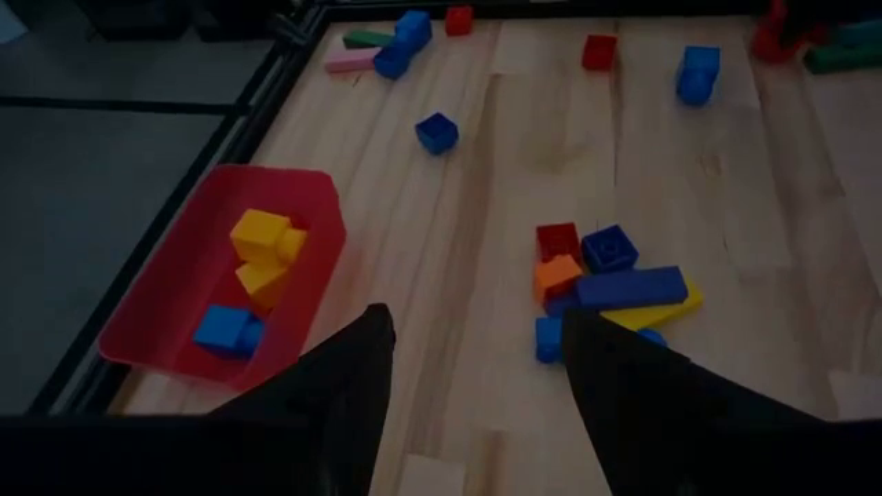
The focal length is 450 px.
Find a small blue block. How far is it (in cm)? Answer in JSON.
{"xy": [611, 254], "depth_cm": 34.8}
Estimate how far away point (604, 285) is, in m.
0.330
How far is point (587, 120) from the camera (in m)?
0.464
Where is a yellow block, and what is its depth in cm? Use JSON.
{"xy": [641, 317], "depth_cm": 32.5}
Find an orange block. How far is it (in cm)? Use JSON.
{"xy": [558, 273], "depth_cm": 33.7}
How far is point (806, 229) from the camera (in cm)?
36.3
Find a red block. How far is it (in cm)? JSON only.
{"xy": [598, 54], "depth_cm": 49.2}
